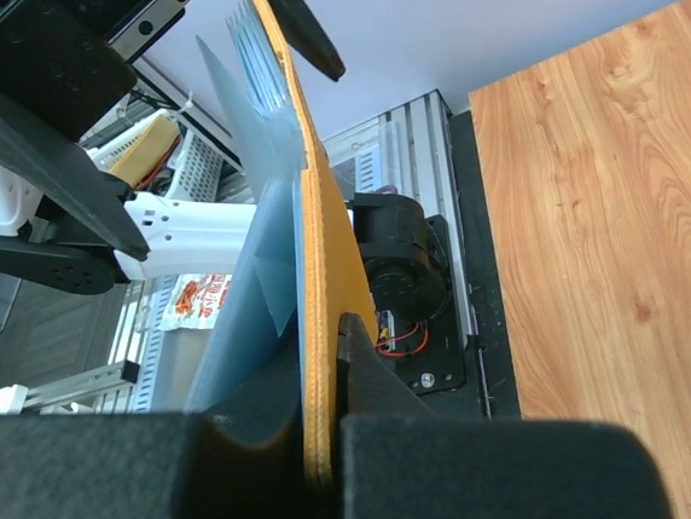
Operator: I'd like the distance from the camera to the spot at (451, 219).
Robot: 58.5 cm.
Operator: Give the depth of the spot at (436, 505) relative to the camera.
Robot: 3.0 cm.
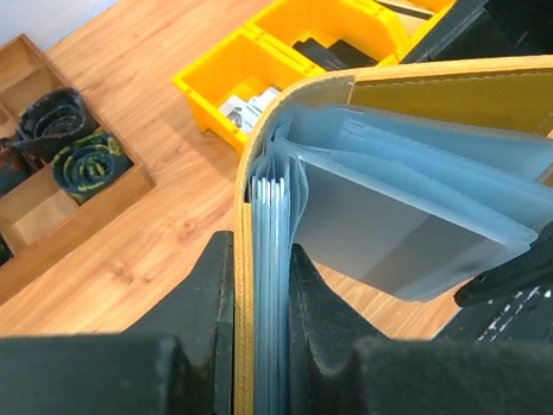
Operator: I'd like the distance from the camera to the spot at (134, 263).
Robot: 58.9 cm.
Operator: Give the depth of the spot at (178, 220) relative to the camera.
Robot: 60.9 cm.
